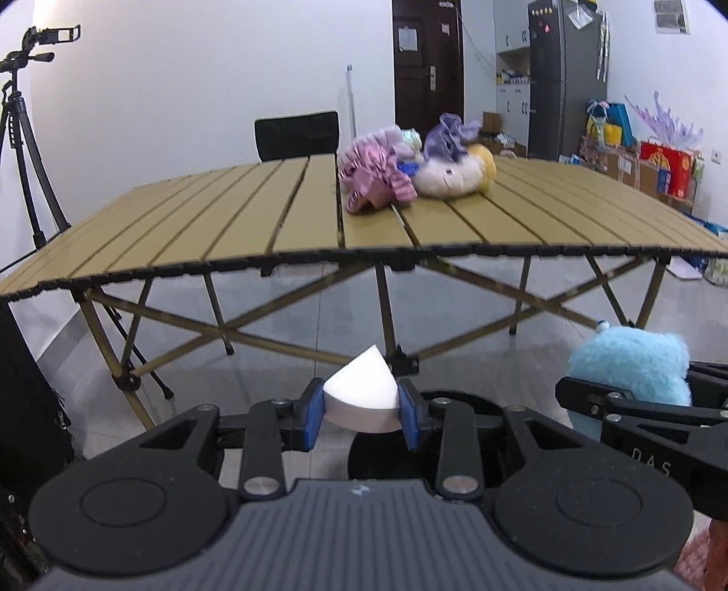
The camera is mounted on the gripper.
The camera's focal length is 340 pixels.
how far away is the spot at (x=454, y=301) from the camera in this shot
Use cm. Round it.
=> Around 111 cm.
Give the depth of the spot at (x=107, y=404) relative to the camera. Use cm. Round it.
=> Roughly 73 cm from the viewpoint.
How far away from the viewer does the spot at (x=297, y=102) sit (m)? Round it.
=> It's 1.61 m away.
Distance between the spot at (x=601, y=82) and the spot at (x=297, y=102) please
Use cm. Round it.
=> About 257 cm.
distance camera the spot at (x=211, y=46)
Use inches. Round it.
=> Around 53 in.
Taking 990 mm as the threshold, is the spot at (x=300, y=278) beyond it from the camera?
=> yes
